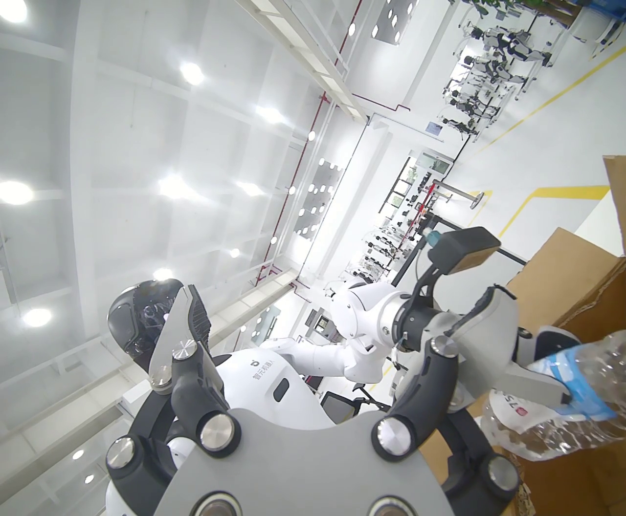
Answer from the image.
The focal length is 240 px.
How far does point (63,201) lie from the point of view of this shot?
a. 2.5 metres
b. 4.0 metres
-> a. 2.5 metres
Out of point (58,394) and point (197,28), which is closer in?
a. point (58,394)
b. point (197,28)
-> b. point (197,28)
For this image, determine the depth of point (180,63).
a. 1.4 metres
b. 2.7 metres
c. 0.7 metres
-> b. 2.7 metres
